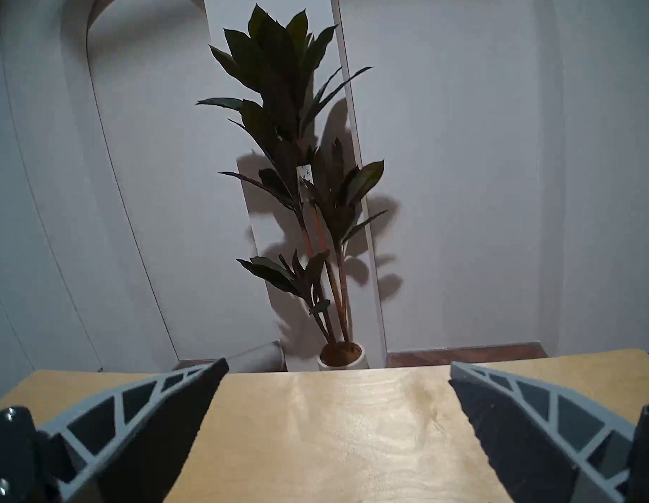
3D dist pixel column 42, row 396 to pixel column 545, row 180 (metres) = 1.80
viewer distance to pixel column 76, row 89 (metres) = 1.55
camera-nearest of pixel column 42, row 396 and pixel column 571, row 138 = pixel column 42, row 396
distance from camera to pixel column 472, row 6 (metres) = 1.26
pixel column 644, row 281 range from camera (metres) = 1.25
